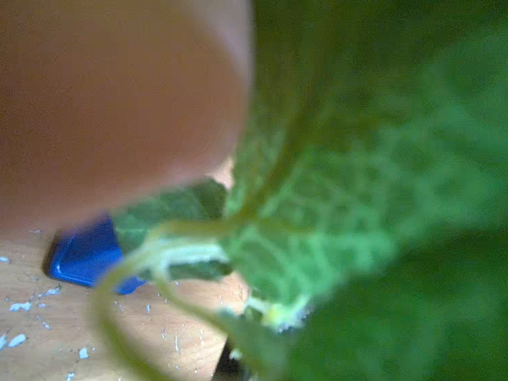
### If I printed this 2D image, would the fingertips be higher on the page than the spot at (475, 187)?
no

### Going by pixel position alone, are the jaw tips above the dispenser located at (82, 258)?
no

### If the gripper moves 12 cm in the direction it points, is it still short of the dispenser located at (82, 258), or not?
no

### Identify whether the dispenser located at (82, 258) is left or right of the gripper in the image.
left

